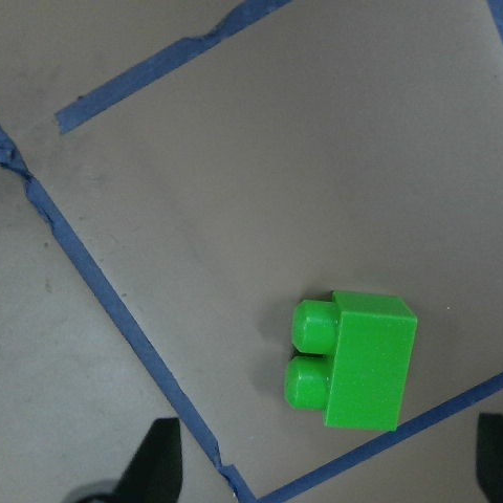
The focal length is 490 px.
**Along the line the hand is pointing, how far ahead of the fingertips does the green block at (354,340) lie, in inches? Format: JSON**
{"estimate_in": 2.9}

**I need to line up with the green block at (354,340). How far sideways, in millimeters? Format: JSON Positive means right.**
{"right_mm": 19}

